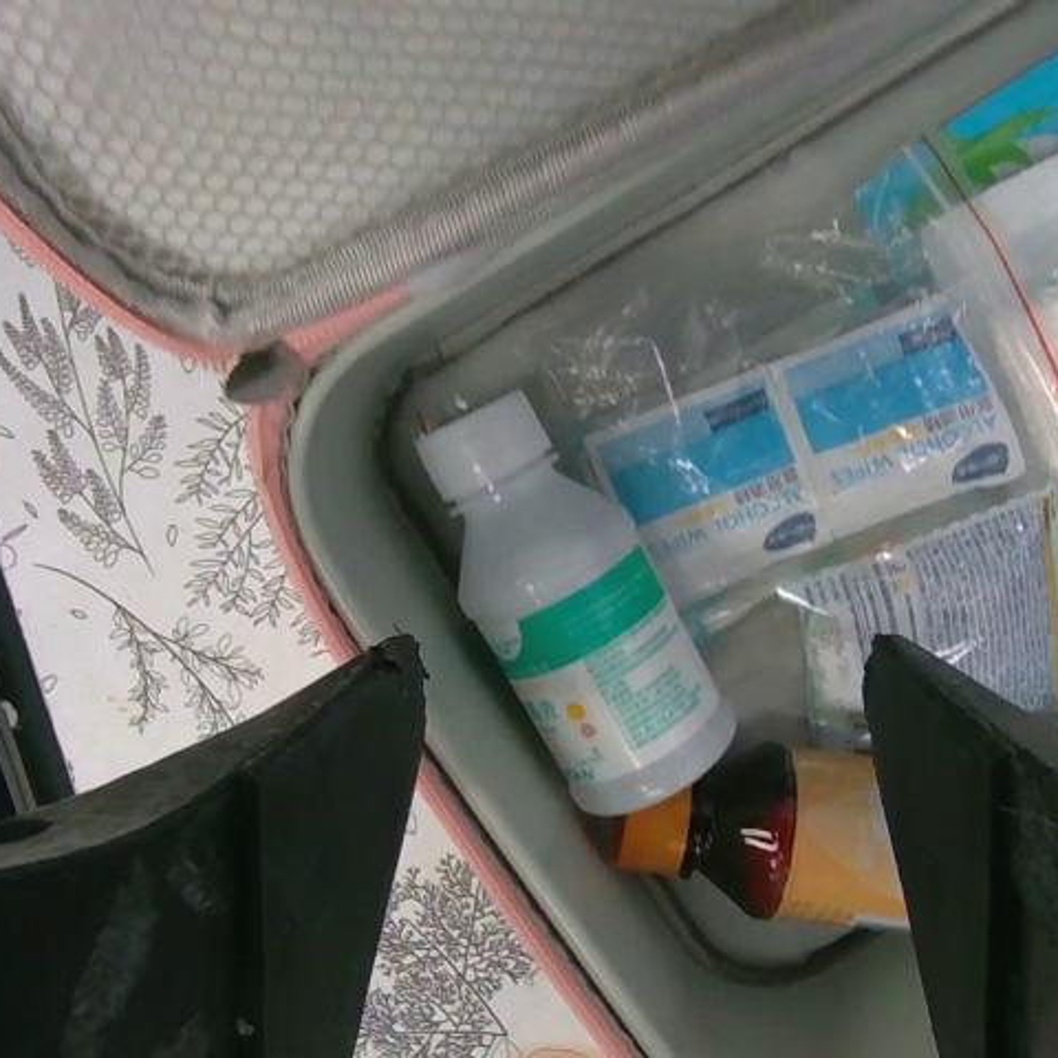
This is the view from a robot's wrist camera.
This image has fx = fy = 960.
If this picture were rotated 180 degrees, would the bottle @ column 565, row 600 end up to the left or right of the medicine kit @ column 1019, row 309?
A) left
B) right
Answer: B
If you slide a card upward over the picture from the bottom, which of the orange cap @ column 655, row 832 or the medicine kit @ column 1019, row 309 disappears later?
A) the orange cap
B) the medicine kit
Answer: B
A scan reads the image's pixels row by row starting from the top. Which does it reach first, the bottle @ column 565, row 600 or the orange cap @ column 655, row 832?
A) the bottle
B) the orange cap
Answer: A
Turn the image a quarter turn counterclockwise. Which of the medicine kit @ column 1019, row 309 or the bottle @ column 565, row 600 would then be further left?
A) the medicine kit
B) the bottle
Answer: A
After mirroring the image top-to-bottom, is the medicine kit @ column 1019, row 309 on the right or left side?
A) right
B) left
Answer: A
